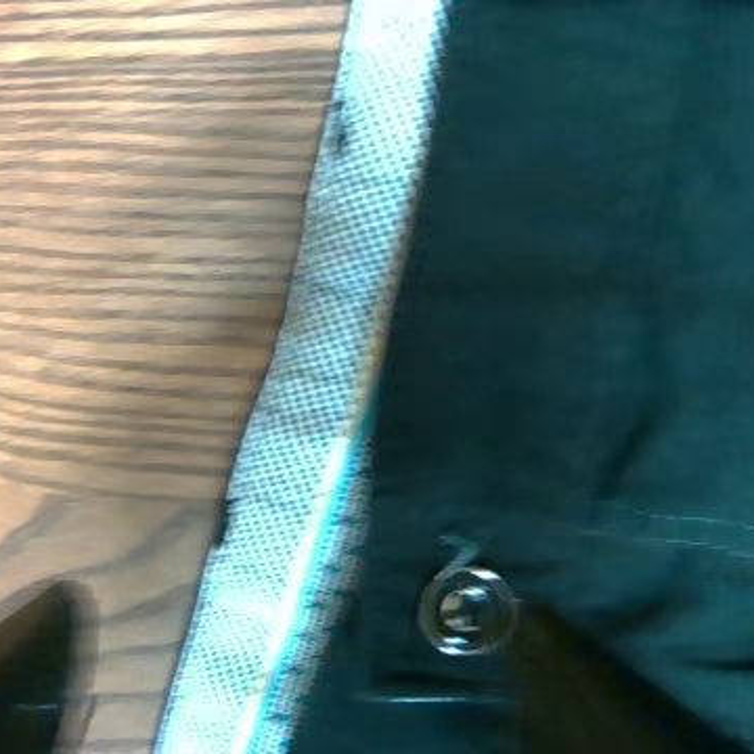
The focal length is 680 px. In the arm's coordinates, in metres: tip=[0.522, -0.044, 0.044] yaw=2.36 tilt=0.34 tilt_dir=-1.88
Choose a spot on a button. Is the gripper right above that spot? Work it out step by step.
Button: at (468, 600)
Going straight down, the gripper lands at: (332, 507)
Offset right in the picture ≈ 0.029 m
Offset up in the picture ≈ -0.016 m
Picture right, in the arm's axes = (cos(yaw), sin(yaw)) = (cos(2.36), sin(2.36)) = (-0.710, 0.704)
Picture up, in the arm's axes = (-sin(yaw), cos(yaw)) = (-0.704, -0.710)
Move = offset right × picture right + offset up × picture up = 0.029 × (-0.710, 0.704) + (-0.016) × (-0.704, -0.710) = (-0.009, 0.032) m
Target = tip + move = (0.522, -0.044) + (-0.009, 0.032) = (0.513, -0.012) m
Distance to move = √((-0.009)² + 0.032²) = 0.033 m
Lined up (within 0.02 m)? 0.033 ≥ 0.02, so no
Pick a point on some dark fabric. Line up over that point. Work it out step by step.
Dark fabric: at (671, 411)
Going straight down, the gripper lands at: (332, 507)
Offset right in the picture ≈ 0.064 m
Offset up in the picture ≈ 0.023 m
Picture right, in the arm's axes = (cos(yaw), sin(yaw)) = (cos(2.36), sin(2.36)) = (-0.710, 0.704)
Picture up, in the arm's axes = (-sin(yaw), cos(yaw)) = (-0.704, -0.710)
Move = offset right × picture right + offset up × picture up = 0.064 × (-0.710, 0.704) + 0.023 × (-0.704, -0.710) = (-0.062, 0.029) m
Target = tip + move = (0.522, -0.044) + (-0.062, 0.029) = (0.460, -0.015) m
Distance to move = √((-0.062)² + 0.029²) = 0.068 m
Lined up before the move (within 0.02 m)? 0.068 ≥ 0.02, so no
